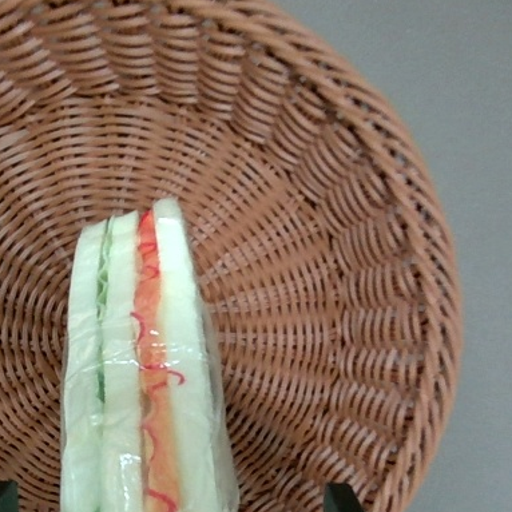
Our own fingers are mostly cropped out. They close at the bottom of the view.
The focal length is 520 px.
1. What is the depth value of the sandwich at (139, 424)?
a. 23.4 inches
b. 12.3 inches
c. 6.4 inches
c
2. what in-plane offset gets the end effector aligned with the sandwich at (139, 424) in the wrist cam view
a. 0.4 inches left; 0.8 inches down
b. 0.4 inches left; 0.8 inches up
b
